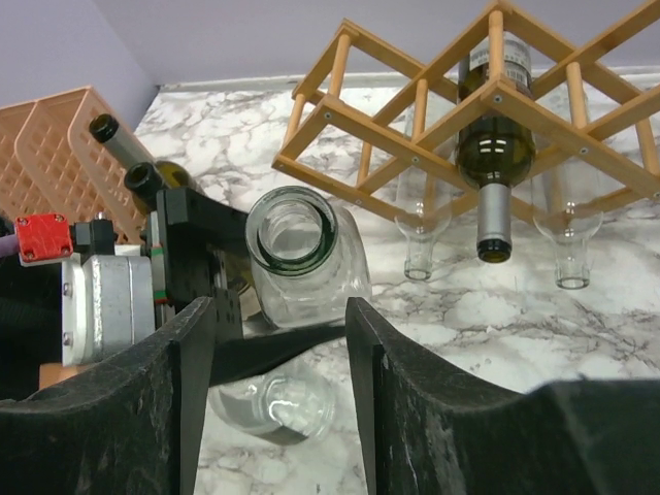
Between the surface at (121, 468) and the surface at (568, 210), the distance is 20.2 inches.
In this image, the depth of the surface at (469, 157) is roughly 17.5 inches.
From the camera's viewpoint, the farther of the surface at (568, 210) and the surface at (292, 66) is the surface at (292, 66).
The surface at (428, 374) has a depth from the camera of 3.3 inches.
When the surface at (271, 108) and the surface at (243, 420) are compared by camera distance, the farther is the surface at (271, 108).
